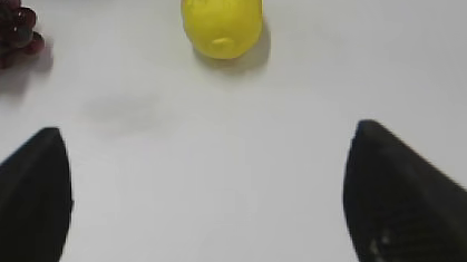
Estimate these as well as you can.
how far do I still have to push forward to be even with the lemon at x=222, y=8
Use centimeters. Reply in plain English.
The lemon at x=222, y=8 lies ahead of the gripper tips, along the gripper axis, by 25cm.
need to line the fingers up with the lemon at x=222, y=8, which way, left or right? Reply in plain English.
To center on the lemon at x=222, y=8, the arm must translate right.
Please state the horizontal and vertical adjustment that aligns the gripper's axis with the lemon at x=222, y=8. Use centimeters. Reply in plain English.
The alignment correction needed for the lemon at x=222, y=8 in the gripper frame is 1cm to the right and 5cm down.
